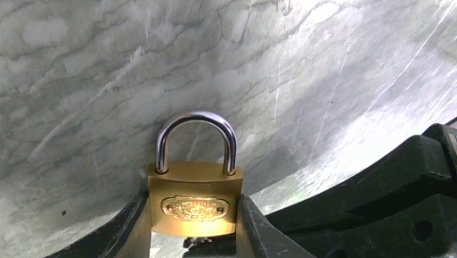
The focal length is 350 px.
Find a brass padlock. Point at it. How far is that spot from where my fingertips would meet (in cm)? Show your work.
Where the fingertips would meet: pixel (196, 201), depth ≈ 14.9 cm
Brass padlock: pixel (192, 195), depth ≈ 13.7 cm
Ahead = object depth − fingertip depth = 13.7 − 14.9 = -1.2 cm
Right of the fingertips ≈ -0.1 cm
Down from the fingertips ≈ -0.4 cm
Total distance = √(ahead² + right² + down²) = √((-1.2)² + (-0.1)² + (-0.4)²) = 1.3 cm
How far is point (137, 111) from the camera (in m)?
0.116
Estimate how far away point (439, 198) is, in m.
0.113
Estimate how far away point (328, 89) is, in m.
0.180
